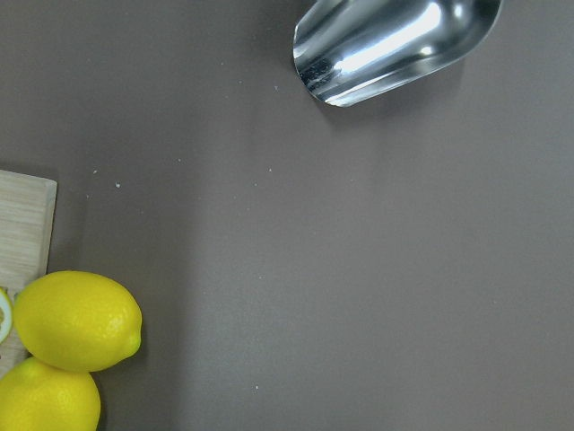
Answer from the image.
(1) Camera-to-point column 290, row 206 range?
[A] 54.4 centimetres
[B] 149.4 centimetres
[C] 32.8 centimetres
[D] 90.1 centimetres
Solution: C
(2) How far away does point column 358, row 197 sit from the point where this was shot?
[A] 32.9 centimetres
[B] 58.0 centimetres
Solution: A
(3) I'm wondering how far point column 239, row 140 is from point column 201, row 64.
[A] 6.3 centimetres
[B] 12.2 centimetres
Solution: A
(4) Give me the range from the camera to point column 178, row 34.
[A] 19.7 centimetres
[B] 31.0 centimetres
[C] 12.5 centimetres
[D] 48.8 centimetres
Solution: B
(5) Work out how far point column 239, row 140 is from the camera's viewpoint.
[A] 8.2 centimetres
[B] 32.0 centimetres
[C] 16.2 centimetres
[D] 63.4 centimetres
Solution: B
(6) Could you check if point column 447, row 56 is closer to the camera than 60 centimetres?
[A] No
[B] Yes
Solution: B
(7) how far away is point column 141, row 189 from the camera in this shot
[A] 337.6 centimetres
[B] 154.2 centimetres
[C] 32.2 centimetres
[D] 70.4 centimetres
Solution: C
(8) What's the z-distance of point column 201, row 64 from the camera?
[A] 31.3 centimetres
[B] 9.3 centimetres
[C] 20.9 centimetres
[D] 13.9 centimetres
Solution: A
